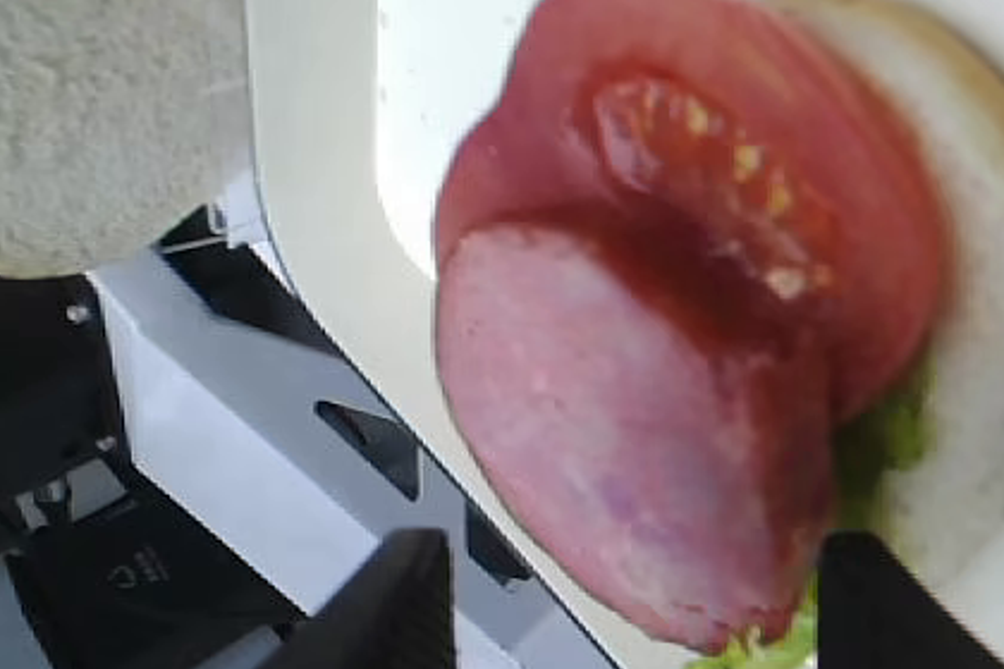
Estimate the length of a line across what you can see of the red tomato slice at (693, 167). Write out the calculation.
Actual size ≈ 5.8 cm
Edges: (503, 93), (946, 266)
Apparent size = sqrt((946 - 503)^2 + (266 - 93)^2) = 476 px
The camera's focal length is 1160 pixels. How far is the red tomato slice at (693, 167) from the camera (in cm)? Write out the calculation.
Distance from the camera = focal length * actual size / apparent size = 1160 * 5.8 / 476 = 14.1 cm
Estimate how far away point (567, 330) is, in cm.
14.4
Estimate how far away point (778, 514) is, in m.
0.133
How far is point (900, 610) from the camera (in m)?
0.102
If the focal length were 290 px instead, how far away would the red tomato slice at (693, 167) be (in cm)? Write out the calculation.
Distance from the camera = focal length * actual size / apparent size = 290 * 5.8 / 476 = 3.5 cm
